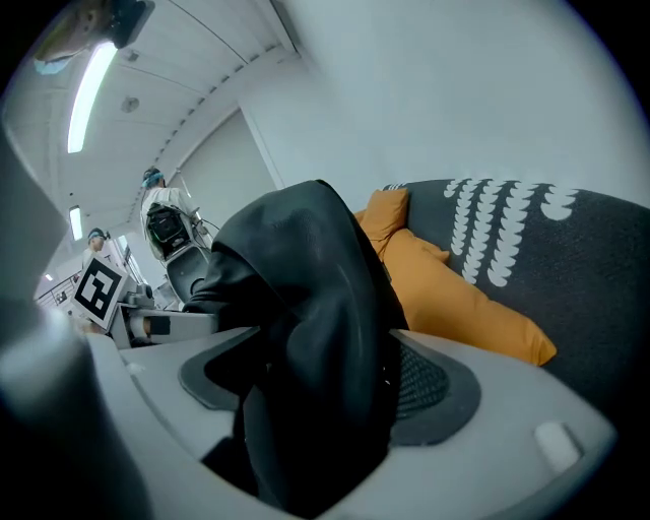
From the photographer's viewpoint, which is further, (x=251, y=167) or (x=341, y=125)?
(x=251, y=167)

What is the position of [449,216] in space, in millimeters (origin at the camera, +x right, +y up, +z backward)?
(295, 93, -297)

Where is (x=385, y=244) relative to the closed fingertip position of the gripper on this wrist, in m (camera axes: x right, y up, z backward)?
(0.254, 0.102, -0.485)

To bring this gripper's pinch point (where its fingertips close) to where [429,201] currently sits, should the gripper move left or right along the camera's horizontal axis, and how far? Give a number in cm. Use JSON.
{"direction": "right", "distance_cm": 31.4}

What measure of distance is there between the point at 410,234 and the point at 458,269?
25.6cm

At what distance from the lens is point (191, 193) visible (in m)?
2.016

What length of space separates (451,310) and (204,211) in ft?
9.919

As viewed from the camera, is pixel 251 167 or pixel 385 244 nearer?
pixel 385 244

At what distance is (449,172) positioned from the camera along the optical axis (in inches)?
12.99

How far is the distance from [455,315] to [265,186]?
2115mm

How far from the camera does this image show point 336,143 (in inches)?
53.36

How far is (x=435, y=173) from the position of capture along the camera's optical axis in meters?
0.401

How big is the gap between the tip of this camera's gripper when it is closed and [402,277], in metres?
0.329

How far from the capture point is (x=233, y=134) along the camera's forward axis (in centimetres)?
154.6

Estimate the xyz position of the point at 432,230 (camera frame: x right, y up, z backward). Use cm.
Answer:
(30.2, 7.4, -37.4)

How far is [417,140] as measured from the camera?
405mm

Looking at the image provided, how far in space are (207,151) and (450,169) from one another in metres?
2.794

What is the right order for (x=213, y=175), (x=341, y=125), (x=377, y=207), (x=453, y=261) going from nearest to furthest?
(x=453, y=261), (x=377, y=207), (x=341, y=125), (x=213, y=175)

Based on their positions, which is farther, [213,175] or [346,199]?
[213,175]

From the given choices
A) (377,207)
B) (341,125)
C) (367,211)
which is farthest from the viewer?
(341,125)

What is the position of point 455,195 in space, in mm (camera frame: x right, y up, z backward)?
(297, 138, -271)

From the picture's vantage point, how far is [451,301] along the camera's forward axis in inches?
8.05

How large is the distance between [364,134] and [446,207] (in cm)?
97.2

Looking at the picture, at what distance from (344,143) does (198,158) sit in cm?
221.7

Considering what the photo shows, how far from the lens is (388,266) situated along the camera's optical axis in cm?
52.0

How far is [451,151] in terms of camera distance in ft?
0.931
